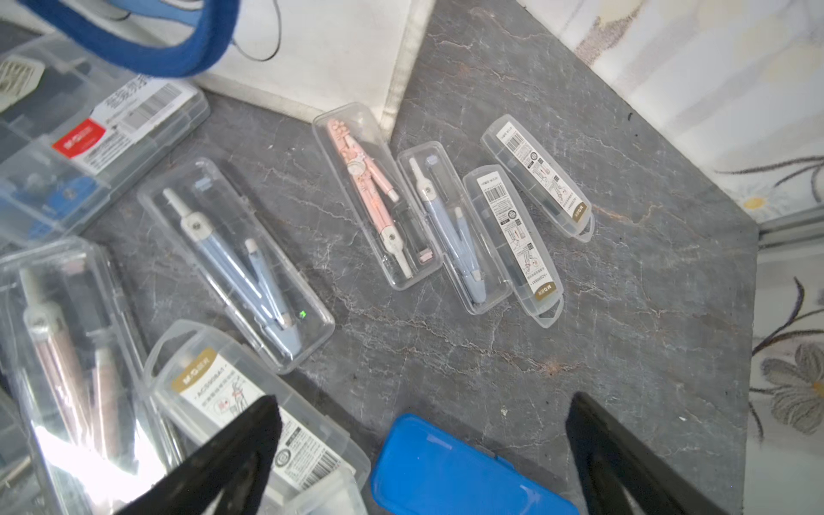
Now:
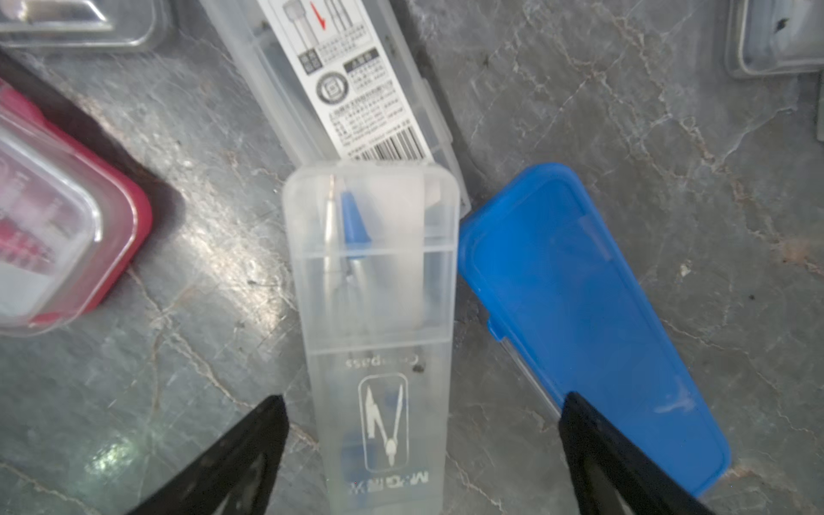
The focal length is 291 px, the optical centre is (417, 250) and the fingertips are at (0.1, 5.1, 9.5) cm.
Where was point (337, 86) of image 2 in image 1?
[284, 455]
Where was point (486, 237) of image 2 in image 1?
[386, 475]
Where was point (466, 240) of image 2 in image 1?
[375, 485]
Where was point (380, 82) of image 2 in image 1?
[305, 440]
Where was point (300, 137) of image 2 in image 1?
[272, 491]
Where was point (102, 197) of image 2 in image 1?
out of view
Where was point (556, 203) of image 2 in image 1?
[415, 433]
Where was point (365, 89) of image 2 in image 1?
[298, 448]
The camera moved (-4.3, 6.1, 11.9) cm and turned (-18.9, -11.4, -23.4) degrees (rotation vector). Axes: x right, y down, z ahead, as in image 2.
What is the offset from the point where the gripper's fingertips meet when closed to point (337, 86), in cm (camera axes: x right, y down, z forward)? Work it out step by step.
Match in image 1: (284, 455)
Lens distortion: small, but non-square pixels can throw off triangulation
Depth by eye: about 8.6 cm
Right of the camera: about -2.4 cm
Down from the camera: about -4.5 cm
From the fingertips = (right, down, depth) - fingertips = (-2.4, -4.5, 8.6) - (0.1, 5.1, 9.5) = (-2.5, -9.6, -0.9) cm
Between the fingers? no
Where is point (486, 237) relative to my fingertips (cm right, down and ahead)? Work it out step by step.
Match in image 1: (386, 475)
Lens distortion: small, but non-square pixels can throw off triangulation
Depth by eye: about 10.3 cm
Right of the camera = (x - centre x) * depth / focal length = (486 - 417) * 10.3 / 291 = 2.4 cm
Down from the camera = (y - centre y) * depth / focal length = (237 - 250) * 10.3 / 291 = -0.5 cm
From the fingertips = (right, down, depth) - fingertips = (2.4, -0.5, 10.3) - (0.1, 5.1, 9.5) = (2.3, -5.6, 0.8) cm
Between the fingers? no
